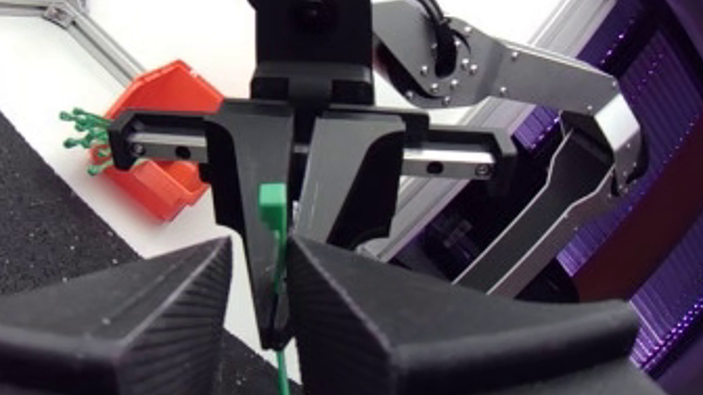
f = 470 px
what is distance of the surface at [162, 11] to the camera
73.9 cm
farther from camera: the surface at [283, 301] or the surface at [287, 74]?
The surface at [287, 74]
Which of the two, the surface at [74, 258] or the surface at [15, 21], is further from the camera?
The surface at [15, 21]
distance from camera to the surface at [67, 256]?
36.3 cm
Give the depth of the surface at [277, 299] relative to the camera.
11.8 cm
